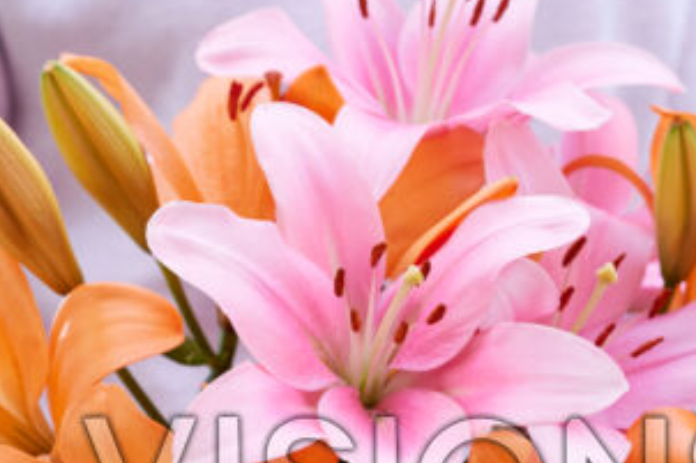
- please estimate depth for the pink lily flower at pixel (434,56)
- 81.9 centimeters
